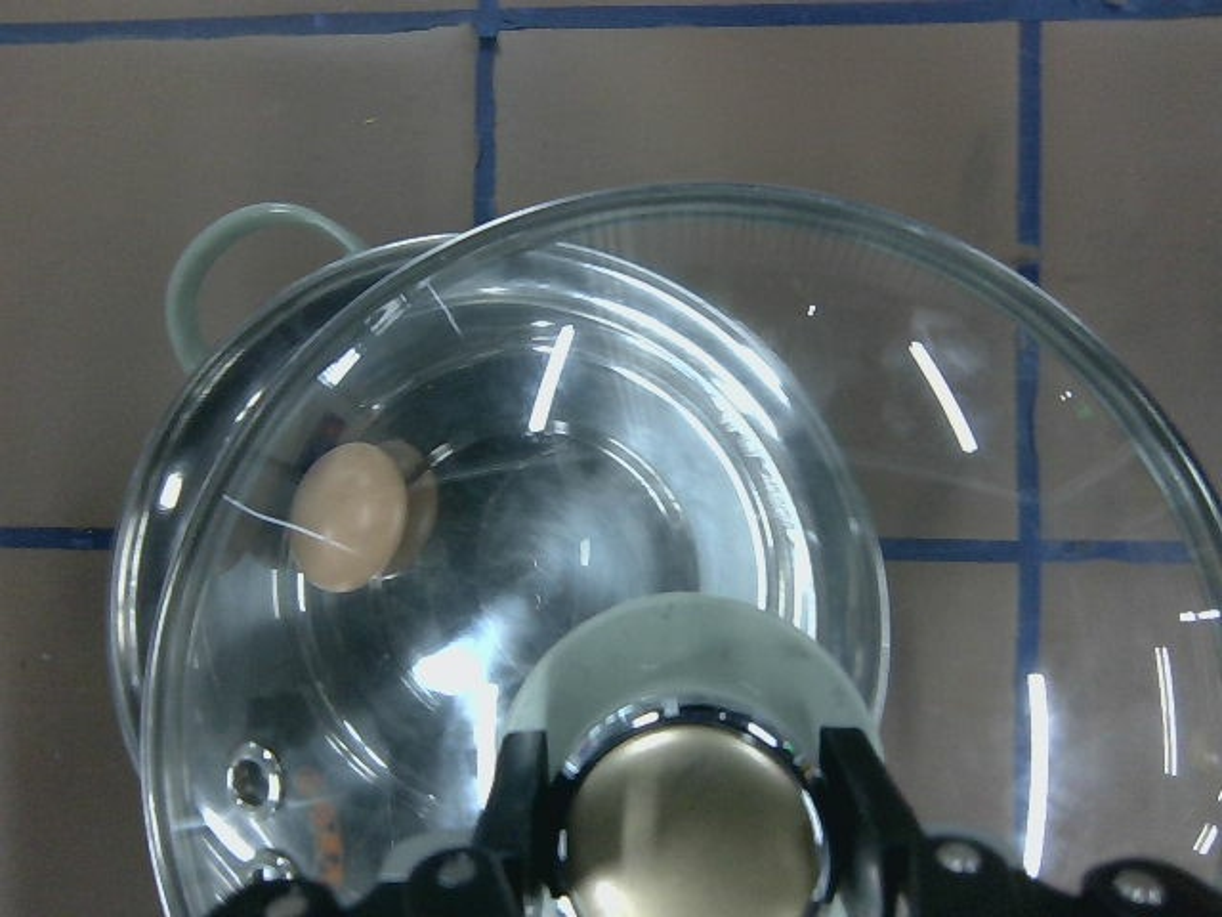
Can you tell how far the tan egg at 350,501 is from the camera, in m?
0.236 m
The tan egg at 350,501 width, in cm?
3.0 cm
